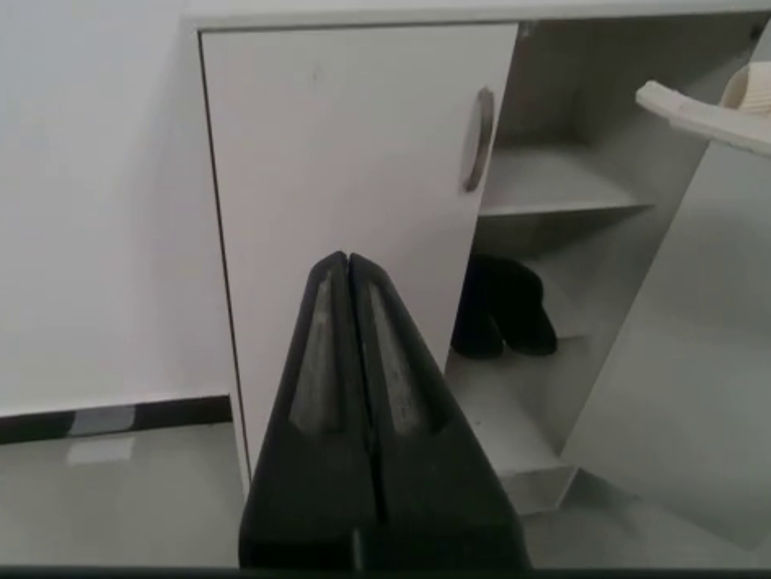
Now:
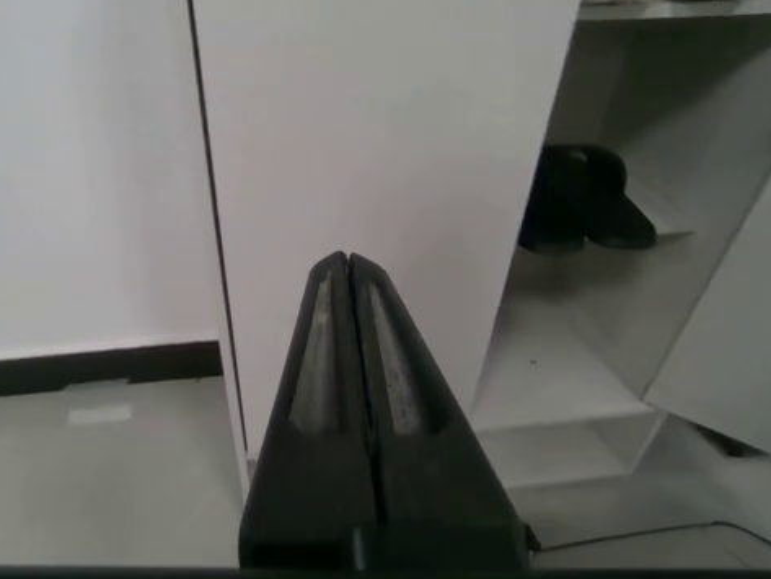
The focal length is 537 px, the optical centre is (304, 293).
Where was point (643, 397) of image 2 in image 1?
[559, 455]
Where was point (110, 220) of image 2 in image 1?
[135, 307]
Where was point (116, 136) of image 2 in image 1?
[144, 247]
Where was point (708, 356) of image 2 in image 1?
[603, 428]
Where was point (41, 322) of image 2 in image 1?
[72, 382]
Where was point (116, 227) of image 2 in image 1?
[139, 311]
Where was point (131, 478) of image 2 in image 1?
[150, 517]
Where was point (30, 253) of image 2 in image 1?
[68, 331]
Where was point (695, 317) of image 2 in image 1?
[591, 400]
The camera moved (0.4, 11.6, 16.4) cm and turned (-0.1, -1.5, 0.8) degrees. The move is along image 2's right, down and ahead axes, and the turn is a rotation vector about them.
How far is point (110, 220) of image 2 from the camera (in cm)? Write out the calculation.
Same point in image 1: (135, 307)
Lens distortion: small
Without the rotation = (135, 307) rotated by (0.1, 1.5, -0.8) degrees = (151, 308)
Shift in y = 308 − 220 = 88 px
Pixels from centre = 308 − 293 = 15 px
Depth = (focal length × move down − pixels from centre × move ahead) / shift = (537 × 11.6 − 15 × 16.4) / 88 = (6229.2 − 246) / 88 = 5983.2 / 88 = 68.0 cm
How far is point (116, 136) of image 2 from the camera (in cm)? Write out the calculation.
Same point in image 1: (144, 247)
Lens distortion: small
Without the rotation = (144, 247) rotated by (0.1, 1.5, -0.8) degrees = (159, 249)
Shift in y = 249 − 136 = 113 px
Pixels from centre = 249 − 293 = -44 px
Depth = (focal length × move down − pixels from centre × move ahead) / shift = (537 × 11.6 − (-44) × 16.4) / 113 = (6229.2 − (-721.6)) / 113 = 6950.8 / 113 = 61.5 cm
